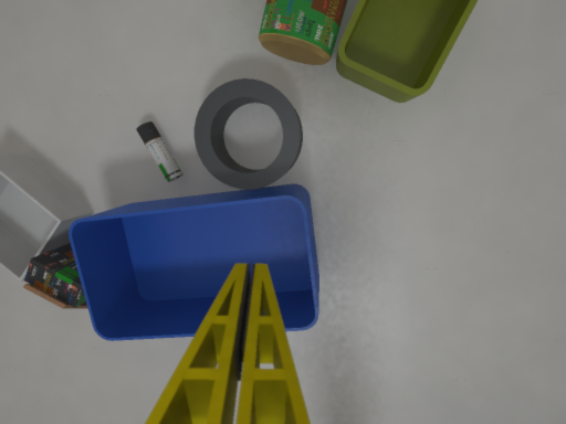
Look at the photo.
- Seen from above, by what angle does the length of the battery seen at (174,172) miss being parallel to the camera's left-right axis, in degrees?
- ~61°
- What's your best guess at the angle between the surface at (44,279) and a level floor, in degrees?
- ~0°
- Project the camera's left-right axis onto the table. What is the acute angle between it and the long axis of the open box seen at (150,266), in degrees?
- ~8°
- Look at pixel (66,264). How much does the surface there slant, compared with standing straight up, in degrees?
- ~0°
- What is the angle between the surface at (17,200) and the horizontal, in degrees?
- ~0°
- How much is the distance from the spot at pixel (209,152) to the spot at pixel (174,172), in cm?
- ~7 cm
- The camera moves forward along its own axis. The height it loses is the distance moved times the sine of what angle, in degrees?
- ~76°
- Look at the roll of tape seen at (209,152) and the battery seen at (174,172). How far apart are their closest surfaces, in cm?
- ~4 cm
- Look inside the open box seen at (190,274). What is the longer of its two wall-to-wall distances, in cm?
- ~24 cm
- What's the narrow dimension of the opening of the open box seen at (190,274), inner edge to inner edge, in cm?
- ~13 cm
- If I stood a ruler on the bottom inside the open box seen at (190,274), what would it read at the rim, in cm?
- ~9 cm
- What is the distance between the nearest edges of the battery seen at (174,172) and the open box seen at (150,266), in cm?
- ~2 cm
